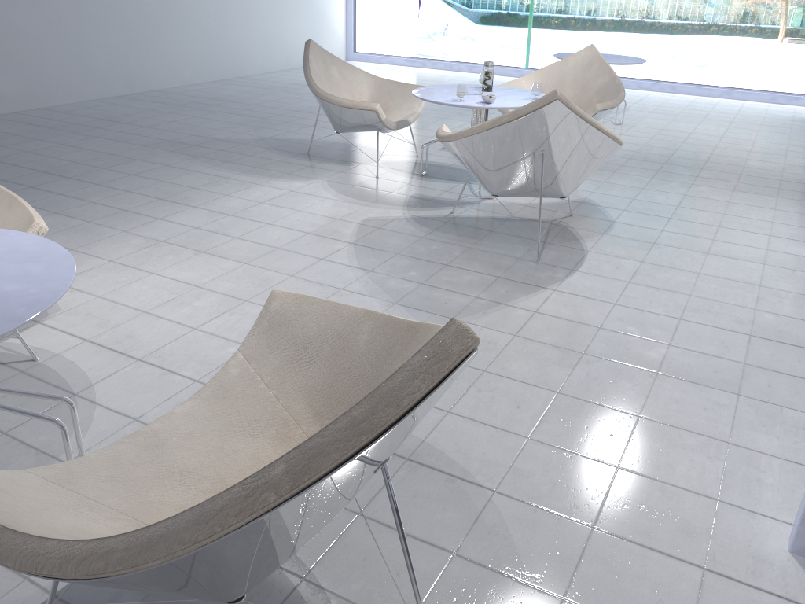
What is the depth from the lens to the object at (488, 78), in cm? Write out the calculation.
Edges: (488, 61), (485, 92)
True span across the view ≈ 18.4 cm
Span in pixels = √((488 − 485)² + (92 − 61)²) = 31 px
Focal length ≈ 700 px
Depth = focal length × true span ÷ span in pixels = 700 × 18.4 ÷ 31 = 415.5 cm
